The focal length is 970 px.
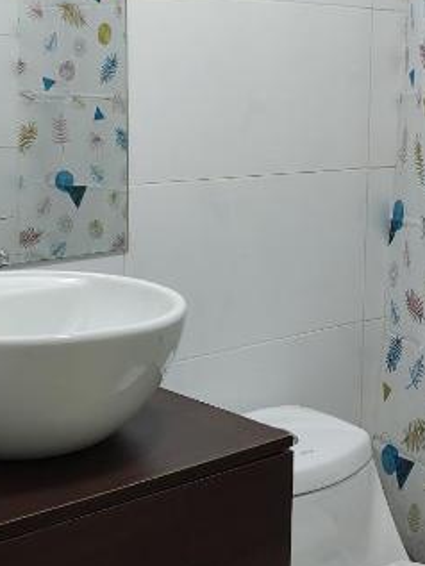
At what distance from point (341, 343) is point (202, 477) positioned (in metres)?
0.87

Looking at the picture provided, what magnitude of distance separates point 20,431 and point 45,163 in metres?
0.55

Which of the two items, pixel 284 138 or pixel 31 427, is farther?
pixel 284 138

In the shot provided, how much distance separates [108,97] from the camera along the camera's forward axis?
1.52 m

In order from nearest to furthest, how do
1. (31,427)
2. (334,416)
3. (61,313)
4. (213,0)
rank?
(31,427)
(61,313)
(213,0)
(334,416)

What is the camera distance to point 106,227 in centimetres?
155

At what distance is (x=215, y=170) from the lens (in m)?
1.67

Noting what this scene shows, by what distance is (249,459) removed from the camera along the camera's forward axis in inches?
47.3

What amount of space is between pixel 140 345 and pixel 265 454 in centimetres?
25

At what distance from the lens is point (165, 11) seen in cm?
155

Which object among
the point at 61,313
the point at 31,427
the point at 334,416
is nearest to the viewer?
the point at 31,427

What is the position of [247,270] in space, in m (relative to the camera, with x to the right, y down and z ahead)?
(0.06, -0.02, 1.76)

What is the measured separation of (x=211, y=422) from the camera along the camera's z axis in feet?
4.20

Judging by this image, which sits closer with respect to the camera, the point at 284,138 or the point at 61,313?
the point at 61,313

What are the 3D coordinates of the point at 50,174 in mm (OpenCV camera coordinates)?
(-251, -170, 1489)

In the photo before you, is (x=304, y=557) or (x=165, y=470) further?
(x=304, y=557)

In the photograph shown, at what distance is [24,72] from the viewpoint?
1.44 meters

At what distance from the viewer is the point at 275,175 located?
177cm

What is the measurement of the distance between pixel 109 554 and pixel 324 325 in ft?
3.10

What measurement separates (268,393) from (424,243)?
409mm

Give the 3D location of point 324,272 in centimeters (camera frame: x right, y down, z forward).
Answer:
(21, -2, 190)

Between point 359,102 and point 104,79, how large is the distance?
59 cm

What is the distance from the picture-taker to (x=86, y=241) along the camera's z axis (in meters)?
1.53
